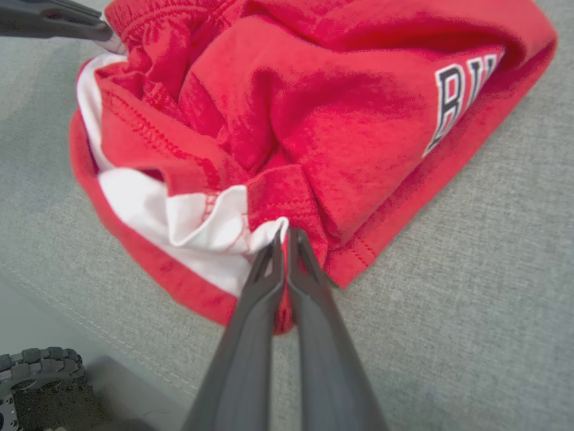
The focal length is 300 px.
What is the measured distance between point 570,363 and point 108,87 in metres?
0.20

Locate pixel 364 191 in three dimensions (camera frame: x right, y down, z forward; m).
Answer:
(0.025, -0.008, 0.097)

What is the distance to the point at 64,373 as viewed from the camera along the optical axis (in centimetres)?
41.7

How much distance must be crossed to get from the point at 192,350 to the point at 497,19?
171mm

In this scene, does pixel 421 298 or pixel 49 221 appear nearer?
pixel 421 298

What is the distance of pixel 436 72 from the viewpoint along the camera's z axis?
89 mm

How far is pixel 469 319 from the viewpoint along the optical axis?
10.5 cm

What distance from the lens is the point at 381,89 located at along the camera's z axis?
9.0 cm

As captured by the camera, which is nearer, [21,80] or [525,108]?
[525,108]

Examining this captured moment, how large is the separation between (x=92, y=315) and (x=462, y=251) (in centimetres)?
18.9

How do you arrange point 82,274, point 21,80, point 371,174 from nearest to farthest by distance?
point 371,174
point 82,274
point 21,80

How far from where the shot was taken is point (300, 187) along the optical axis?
10.0 cm

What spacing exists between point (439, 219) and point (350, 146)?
5.0cm

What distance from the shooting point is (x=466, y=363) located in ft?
0.34

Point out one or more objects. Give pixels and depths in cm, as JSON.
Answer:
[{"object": "garment", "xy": [310, 108], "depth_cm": 9.8}]

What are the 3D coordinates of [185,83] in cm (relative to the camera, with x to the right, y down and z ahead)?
(-4.4, -5.7, 12.5)

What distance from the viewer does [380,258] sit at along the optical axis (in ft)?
0.39

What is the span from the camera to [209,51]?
0.388ft
